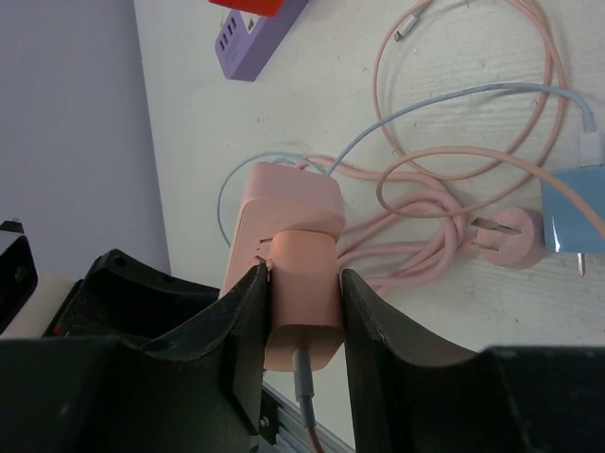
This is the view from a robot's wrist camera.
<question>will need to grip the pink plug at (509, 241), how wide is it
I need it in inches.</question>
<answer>around 1.4in</answer>
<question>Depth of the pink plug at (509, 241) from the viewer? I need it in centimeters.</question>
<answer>around 21.1cm</answer>
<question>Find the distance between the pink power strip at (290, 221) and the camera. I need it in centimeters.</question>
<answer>around 15.0cm</answer>
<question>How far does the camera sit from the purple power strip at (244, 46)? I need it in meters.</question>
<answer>around 0.357m</answer>
